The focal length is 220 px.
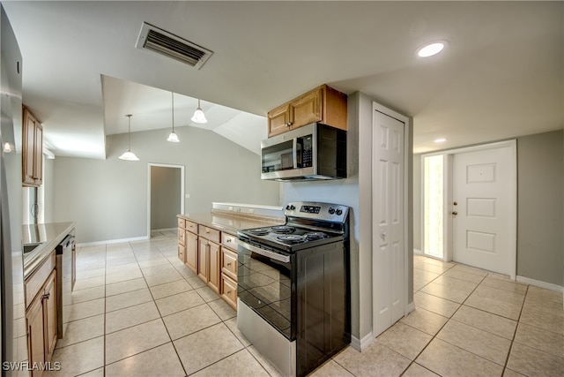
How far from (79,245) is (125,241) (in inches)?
33.3

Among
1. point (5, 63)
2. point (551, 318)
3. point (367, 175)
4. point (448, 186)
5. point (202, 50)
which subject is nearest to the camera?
point (5, 63)

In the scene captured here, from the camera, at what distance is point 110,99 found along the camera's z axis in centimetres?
316

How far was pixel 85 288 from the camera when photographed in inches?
115

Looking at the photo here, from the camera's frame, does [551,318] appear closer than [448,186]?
Yes

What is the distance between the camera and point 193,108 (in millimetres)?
4672

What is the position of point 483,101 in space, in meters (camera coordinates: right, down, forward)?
(1.87, -0.80, 2.05)

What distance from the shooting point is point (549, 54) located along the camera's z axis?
1356mm

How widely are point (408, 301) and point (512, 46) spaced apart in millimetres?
2311

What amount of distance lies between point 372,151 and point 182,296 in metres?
2.71

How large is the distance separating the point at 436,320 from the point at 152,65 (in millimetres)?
3357

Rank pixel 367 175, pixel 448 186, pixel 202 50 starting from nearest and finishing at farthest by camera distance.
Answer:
pixel 202 50 → pixel 367 175 → pixel 448 186

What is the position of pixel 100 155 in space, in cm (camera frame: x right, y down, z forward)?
(-398, -72, 485)

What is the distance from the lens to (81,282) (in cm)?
312

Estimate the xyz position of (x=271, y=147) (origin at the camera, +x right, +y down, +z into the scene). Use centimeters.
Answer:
(-10, -40, 214)

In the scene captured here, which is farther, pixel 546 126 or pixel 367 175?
pixel 546 126

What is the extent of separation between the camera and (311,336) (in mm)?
1582

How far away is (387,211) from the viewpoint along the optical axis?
2066 mm

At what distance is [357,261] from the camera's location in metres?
1.83

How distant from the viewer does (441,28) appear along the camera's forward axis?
1136mm

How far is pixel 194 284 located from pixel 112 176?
405cm

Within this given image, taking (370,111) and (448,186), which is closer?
(370,111)

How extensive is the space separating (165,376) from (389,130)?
269 centimetres
